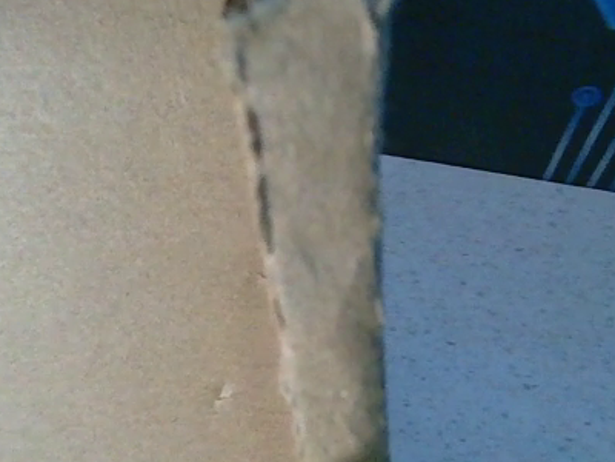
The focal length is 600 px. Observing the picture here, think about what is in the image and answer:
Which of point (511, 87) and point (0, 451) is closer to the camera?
point (0, 451)

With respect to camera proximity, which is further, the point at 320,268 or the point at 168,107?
the point at 168,107

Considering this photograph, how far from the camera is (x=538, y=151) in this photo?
1.517 ft

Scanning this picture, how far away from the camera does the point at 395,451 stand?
0.35m

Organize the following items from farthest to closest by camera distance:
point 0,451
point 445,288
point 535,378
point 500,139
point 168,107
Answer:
point 500,139 → point 445,288 → point 535,378 → point 0,451 → point 168,107

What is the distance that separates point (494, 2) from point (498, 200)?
15.3 centimetres

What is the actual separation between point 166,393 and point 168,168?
4.5cm

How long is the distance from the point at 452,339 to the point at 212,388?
0.31 meters

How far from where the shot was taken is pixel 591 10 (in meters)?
0.37

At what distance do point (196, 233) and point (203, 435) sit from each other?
4.3 centimetres

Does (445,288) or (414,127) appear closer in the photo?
(445,288)

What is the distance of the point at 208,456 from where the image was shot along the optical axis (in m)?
0.12

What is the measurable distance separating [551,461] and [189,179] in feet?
1.11

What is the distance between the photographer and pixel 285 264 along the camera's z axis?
0.164ft

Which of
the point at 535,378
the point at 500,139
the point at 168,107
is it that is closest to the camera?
the point at 168,107

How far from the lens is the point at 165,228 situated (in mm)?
102

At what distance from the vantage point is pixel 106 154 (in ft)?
0.32

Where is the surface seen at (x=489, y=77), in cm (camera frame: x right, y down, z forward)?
(12.7, -10.6, 42.2)

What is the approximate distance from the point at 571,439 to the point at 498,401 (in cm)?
5.1

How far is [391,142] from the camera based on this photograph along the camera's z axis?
486 millimetres

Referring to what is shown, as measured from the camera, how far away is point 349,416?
0.174 feet

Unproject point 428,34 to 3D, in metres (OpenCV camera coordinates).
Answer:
(0.080, -0.129, 0.406)

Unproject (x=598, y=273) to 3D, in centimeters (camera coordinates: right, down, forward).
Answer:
(21.7, 3.1, 43.0)
